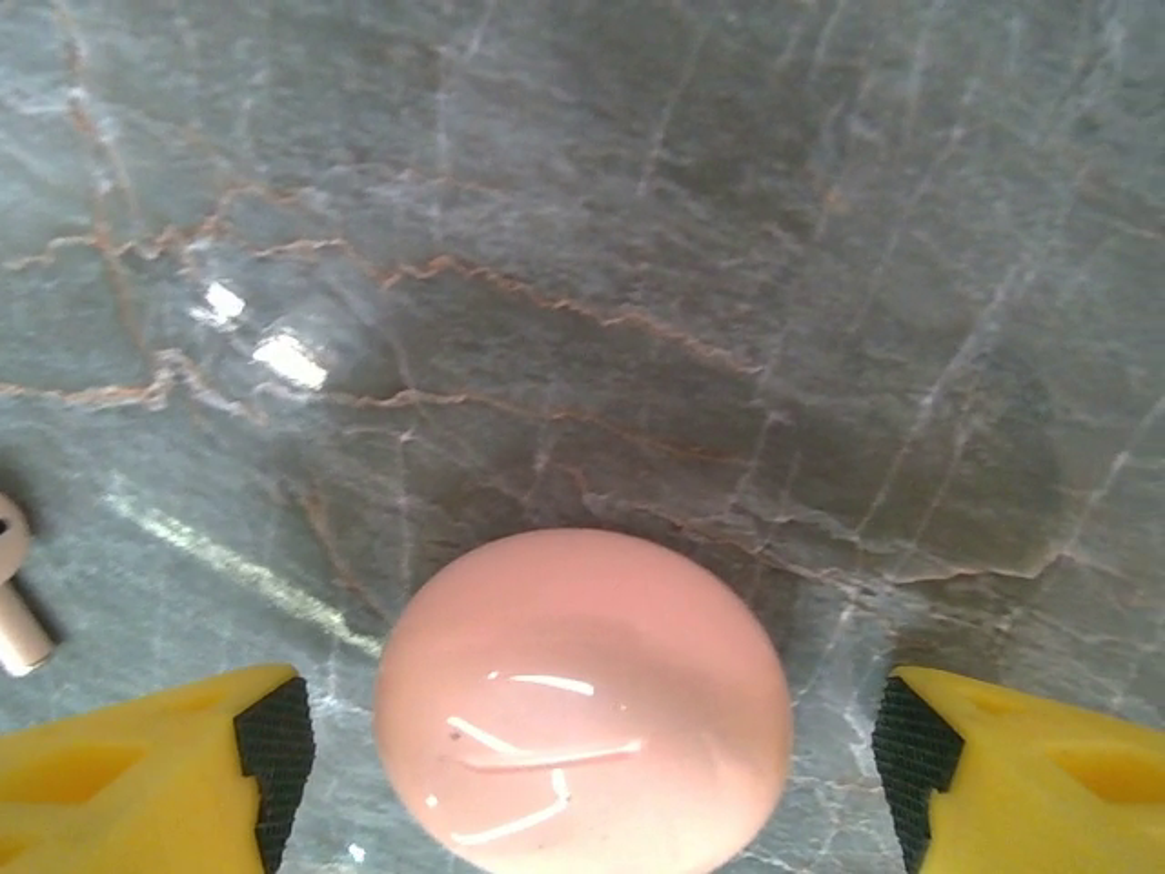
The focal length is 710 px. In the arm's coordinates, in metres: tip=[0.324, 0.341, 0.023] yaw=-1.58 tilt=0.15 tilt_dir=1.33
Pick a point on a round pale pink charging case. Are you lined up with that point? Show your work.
Round pale pink charging case: at (585, 718)
Where the gripper would land: (592, 698)
Offset right in the picture ≈ 0.002 m
Offset up in the picture ≈ 0.011 m (measured in the arm's xy plane; from this camera angle, the point appears below the landing spot)
Picture right, in the arm's axes = (cos(yaw), sin(yaw)) = (cos(-1.58), sin(-1.58)) = (-0.009, -1.000)
Picture up, in the arm's axes = (-sin(yaw), cos(yaw)) = (1.000, -0.009)
Move = offset right * picture right + offset up * picture up = 0.002 * (-0.009, -1.000) + 0.011 * (1.000, -0.009) = (0.011, -0.002) m
Target = tip + move = (0.324, 0.341) + (0.011, -0.002) = (0.335, 0.339) m
Length of the move = sqrt(0.011^2 + (-0.002)^2) = 0.011 m
Lined up (within 0.02 m)? 0.011 < 0.02, so yes
